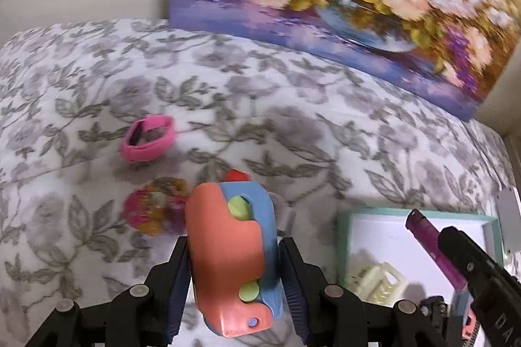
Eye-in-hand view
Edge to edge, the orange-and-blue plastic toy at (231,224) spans 3.8 cm.
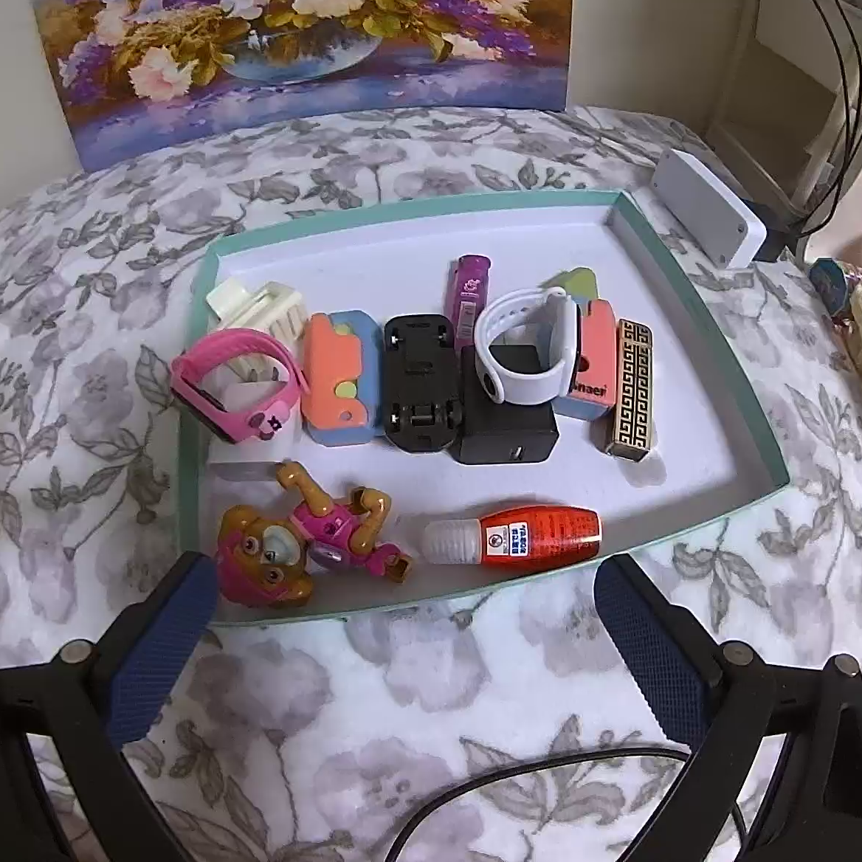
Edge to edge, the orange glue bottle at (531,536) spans 2.4 cm.
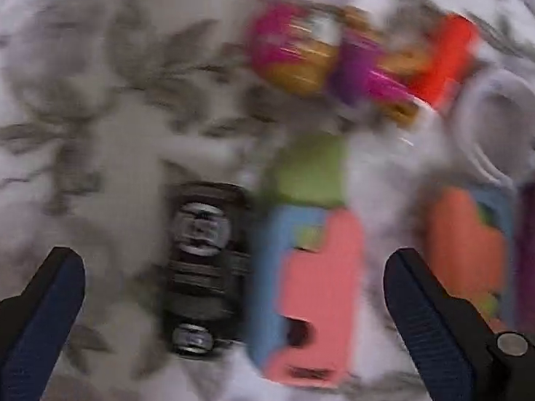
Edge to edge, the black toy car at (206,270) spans 3.0 cm.
